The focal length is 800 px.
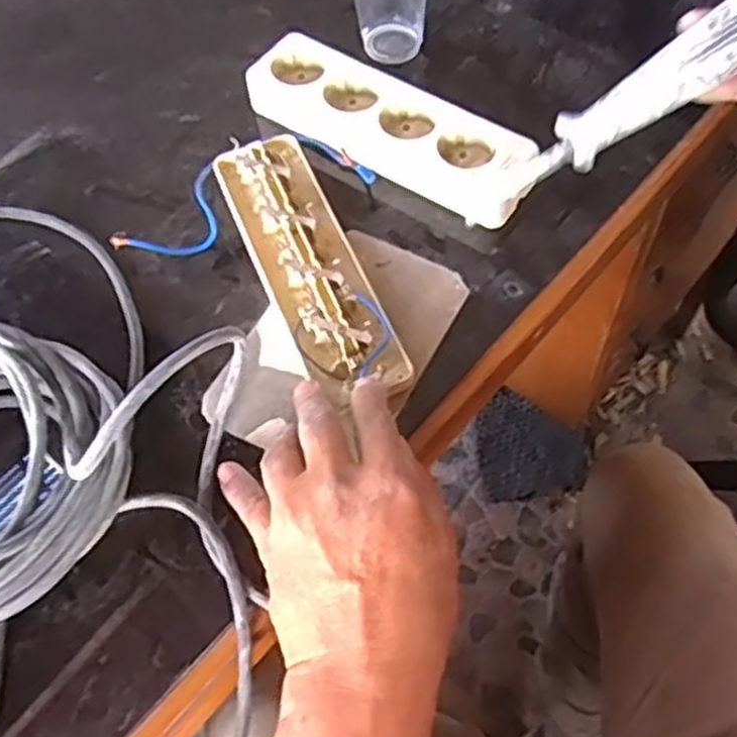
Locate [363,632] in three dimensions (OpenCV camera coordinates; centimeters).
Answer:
(-0.1, 10.9, 33.9)

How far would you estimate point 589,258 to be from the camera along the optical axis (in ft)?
1.652

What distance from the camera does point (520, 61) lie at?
580 millimetres

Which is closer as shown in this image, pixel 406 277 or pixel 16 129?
pixel 406 277

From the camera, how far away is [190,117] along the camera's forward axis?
0.567m

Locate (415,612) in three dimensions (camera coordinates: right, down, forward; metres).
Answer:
(0.021, 0.103, 0.345)

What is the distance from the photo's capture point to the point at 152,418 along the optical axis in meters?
0.450

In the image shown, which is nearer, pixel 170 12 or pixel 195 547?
pixel 195 547

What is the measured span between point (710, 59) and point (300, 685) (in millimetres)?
318

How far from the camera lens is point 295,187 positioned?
1.696 ft

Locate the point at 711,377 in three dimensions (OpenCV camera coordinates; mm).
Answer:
(555, 14, 1256)

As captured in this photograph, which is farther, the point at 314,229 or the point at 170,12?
the point at 170,12

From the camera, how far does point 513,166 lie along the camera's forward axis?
485 millimetres

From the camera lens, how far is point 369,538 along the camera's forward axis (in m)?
0.348

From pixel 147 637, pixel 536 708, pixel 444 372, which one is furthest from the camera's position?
pixel 536 708

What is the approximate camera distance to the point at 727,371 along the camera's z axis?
1.244 metres

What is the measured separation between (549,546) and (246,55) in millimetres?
828

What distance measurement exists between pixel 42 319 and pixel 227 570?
0.201 m

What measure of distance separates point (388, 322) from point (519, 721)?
2.613 ft

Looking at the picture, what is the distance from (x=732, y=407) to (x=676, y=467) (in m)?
0.585

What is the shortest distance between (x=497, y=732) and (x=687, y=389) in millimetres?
600

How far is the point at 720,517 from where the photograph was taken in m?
0.670

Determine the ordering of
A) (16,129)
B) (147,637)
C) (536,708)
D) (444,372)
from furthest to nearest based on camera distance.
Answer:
(536,708)
(16,129)
(444,372)
(147,637)
